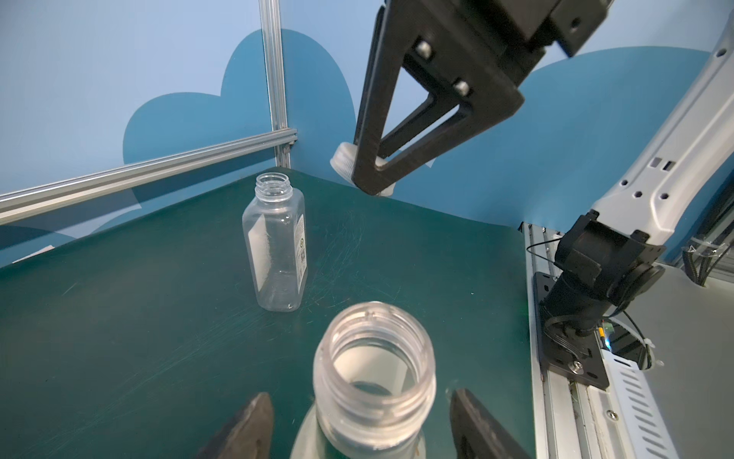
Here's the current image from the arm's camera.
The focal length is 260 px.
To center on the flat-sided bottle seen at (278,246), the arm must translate left.
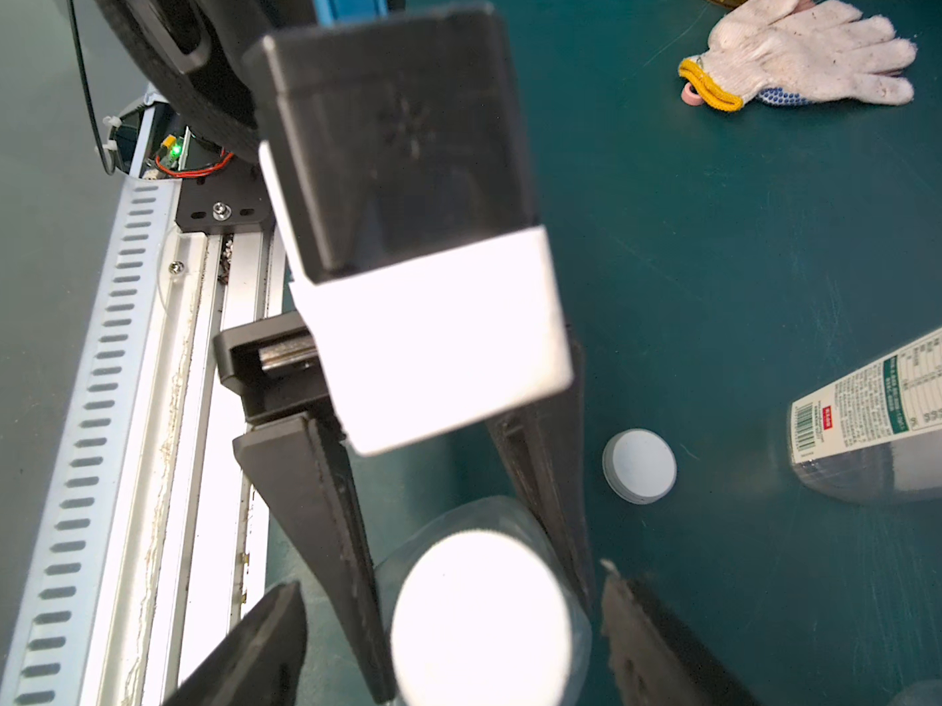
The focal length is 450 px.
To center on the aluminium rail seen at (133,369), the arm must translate left.
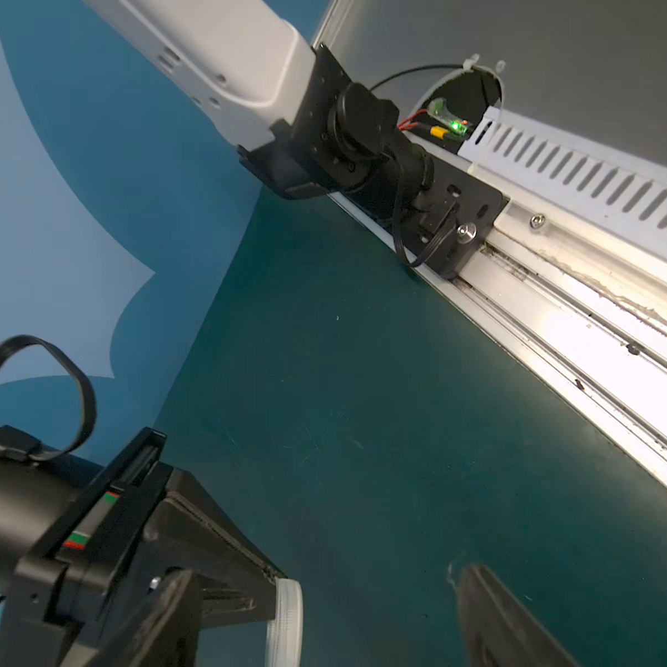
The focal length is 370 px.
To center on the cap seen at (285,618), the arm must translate left.
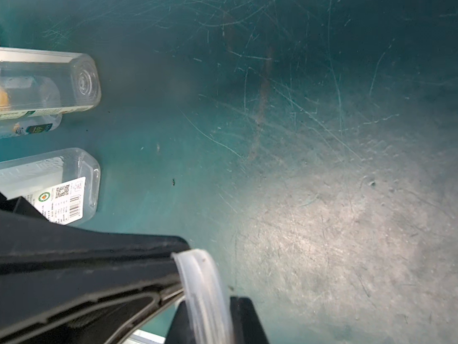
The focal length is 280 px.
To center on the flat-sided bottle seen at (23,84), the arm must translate left.
